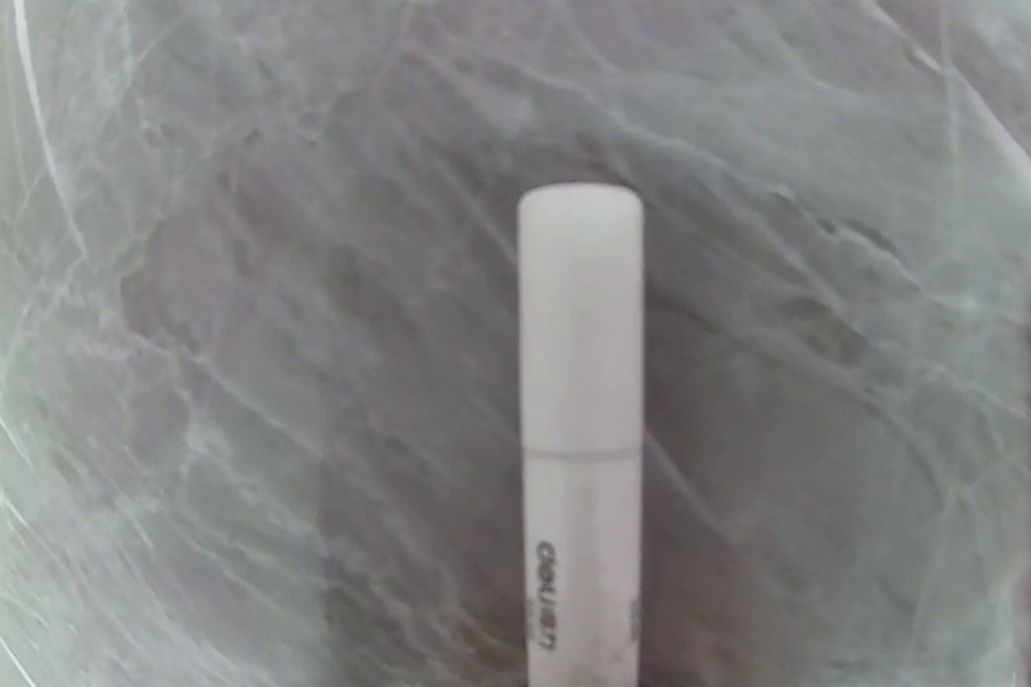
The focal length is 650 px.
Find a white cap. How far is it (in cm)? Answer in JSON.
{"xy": [579, 229], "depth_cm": 7.0}
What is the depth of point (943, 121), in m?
0.077
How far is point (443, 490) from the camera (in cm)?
9.0
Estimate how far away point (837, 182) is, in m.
0.080
